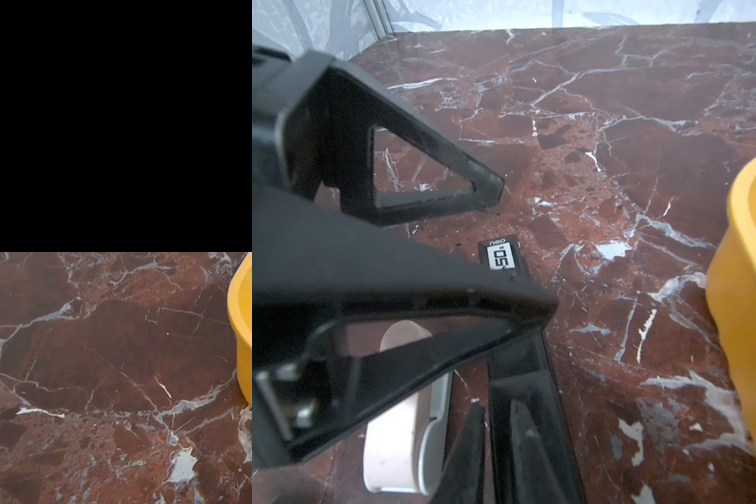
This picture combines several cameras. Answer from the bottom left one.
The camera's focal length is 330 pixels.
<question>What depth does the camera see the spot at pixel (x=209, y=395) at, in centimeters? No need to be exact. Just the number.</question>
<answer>21</answer>
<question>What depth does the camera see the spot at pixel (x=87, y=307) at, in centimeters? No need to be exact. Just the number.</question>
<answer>28</answer>
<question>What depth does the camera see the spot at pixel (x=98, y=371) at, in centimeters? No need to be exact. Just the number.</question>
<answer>24</answer>
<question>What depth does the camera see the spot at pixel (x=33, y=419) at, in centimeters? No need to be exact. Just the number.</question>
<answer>23</answer>
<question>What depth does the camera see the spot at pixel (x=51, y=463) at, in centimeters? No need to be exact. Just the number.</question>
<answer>21</answer>
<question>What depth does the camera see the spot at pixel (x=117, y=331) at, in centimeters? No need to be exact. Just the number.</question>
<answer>26</answer>
